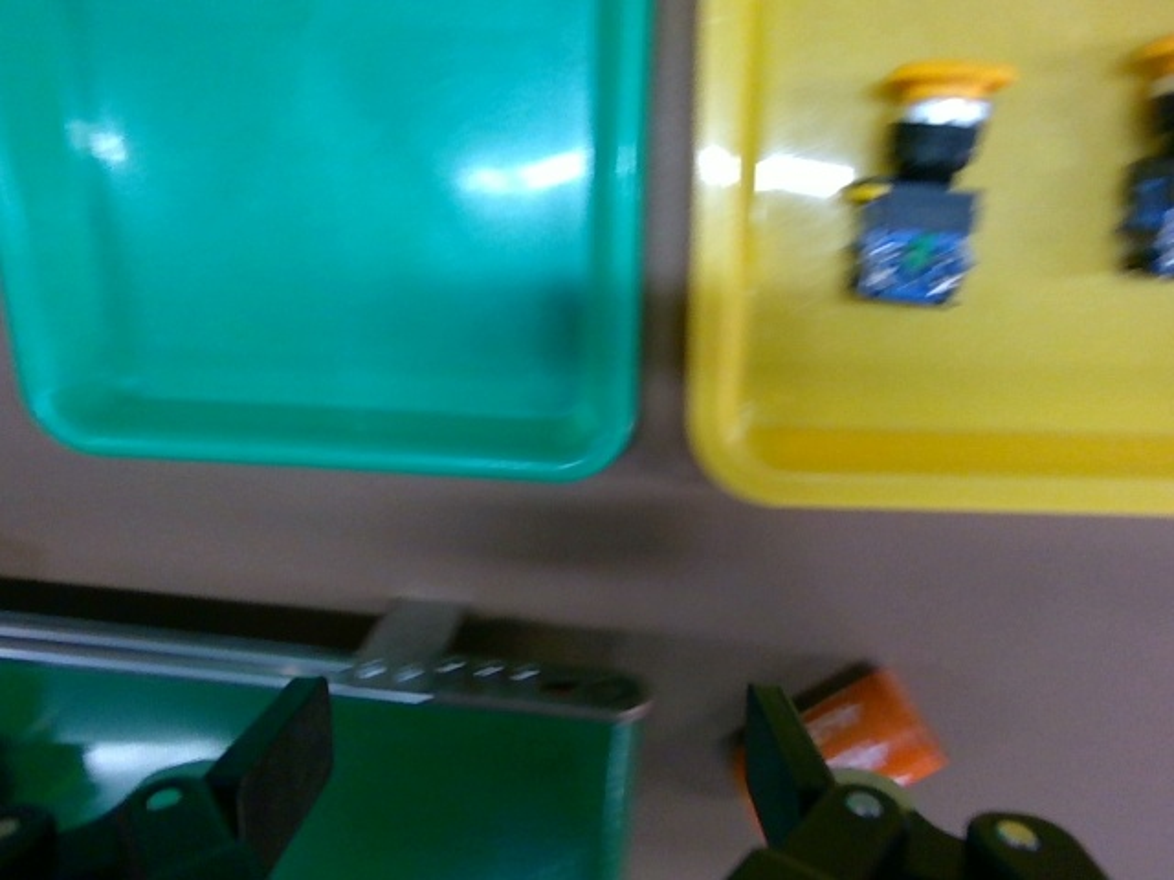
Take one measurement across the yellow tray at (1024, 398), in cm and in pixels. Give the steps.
Real size ≈ 16.3 cm
Edge pixels: (696, 256), (1119, 256)
Size in pixels = 1119 − 696 = 423 px
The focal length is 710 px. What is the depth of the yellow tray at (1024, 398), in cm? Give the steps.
Depth = focal length × real size / size in pixels = 710 × 16.3 / 423 = 27.4 cm
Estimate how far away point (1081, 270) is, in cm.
26.9
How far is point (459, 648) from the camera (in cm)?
33.3
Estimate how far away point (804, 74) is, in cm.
25.7
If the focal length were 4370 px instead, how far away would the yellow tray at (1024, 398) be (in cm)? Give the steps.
Depth = focal length × real size / size in pixels = 4370 × 16.3 / 423 = 168.4 cm
